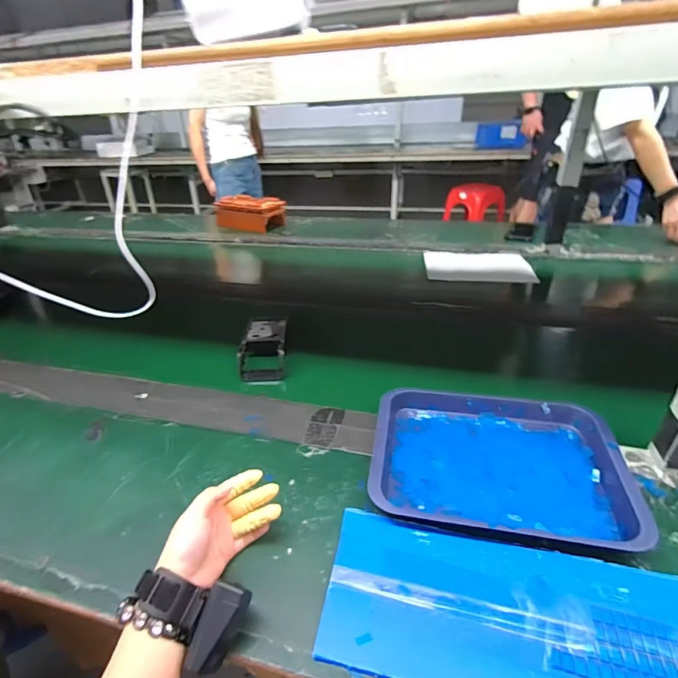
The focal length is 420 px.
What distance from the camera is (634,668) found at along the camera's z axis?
347mm

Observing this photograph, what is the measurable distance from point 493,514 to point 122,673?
38.5cm

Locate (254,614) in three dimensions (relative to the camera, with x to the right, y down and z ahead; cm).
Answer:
(-8.1, 26.4, 38.4)

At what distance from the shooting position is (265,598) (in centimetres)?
39.7

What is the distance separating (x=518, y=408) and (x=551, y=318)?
0.922m

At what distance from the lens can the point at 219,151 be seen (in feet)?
7.939

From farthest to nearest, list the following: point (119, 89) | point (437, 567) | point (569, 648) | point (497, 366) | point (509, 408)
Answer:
point (497, 366) > point (509, 408) > point (119, 89) > point (437, 567) > point (569, 648)

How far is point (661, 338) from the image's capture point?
881 millimetres

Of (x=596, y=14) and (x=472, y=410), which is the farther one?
(x=472, y=410)

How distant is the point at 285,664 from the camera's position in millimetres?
351

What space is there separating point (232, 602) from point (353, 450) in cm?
24.8

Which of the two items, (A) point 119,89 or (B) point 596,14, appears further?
(A) point 119,89

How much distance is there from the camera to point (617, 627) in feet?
1.227

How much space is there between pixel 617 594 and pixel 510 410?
0.797ft

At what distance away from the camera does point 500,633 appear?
36.7cm

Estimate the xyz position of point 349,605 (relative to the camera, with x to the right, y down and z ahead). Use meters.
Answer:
(0.009, 0.254, 0.390)

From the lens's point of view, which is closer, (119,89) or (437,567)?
(437,567)

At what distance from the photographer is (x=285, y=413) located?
62.5cm

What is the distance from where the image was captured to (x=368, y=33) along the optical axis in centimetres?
40.7

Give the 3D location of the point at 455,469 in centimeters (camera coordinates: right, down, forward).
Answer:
(14.3, 16.4, 52.7)

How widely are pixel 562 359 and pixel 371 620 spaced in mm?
1709

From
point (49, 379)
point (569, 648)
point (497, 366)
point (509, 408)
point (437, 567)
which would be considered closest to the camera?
point (569, 648)

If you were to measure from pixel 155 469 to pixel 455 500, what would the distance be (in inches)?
15.06
